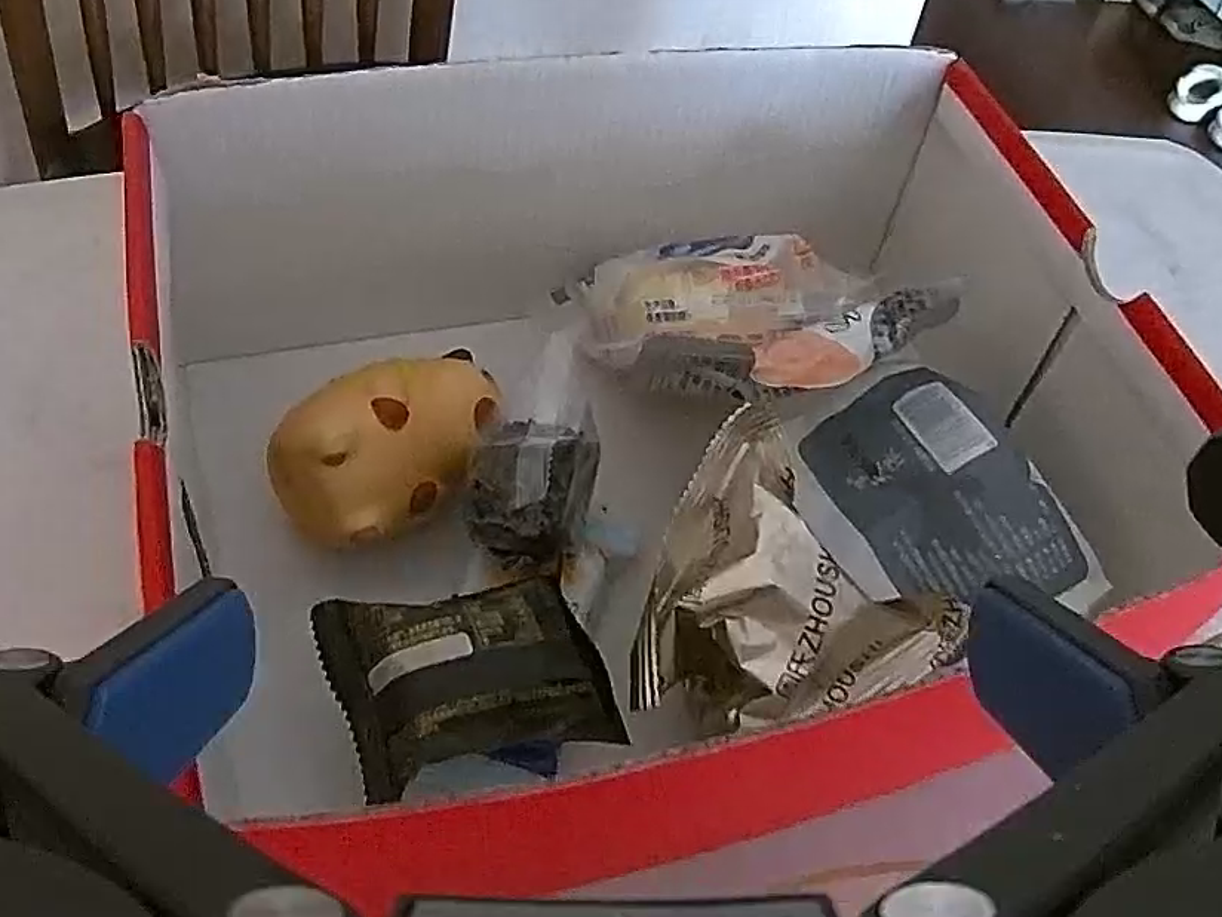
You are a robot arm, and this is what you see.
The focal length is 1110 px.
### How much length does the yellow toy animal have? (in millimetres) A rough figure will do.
About 72 mm

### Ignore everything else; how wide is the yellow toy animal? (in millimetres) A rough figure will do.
About 46 mm

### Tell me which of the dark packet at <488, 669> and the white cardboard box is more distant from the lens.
The white cardboard box

